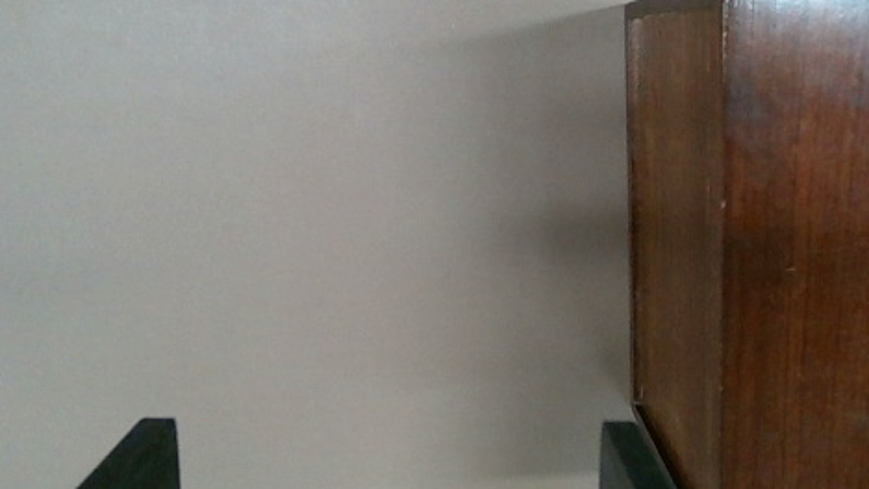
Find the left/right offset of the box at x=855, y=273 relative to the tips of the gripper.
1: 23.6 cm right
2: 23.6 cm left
1
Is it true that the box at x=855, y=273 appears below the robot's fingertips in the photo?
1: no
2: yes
1
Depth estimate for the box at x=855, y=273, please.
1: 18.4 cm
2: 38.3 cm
2
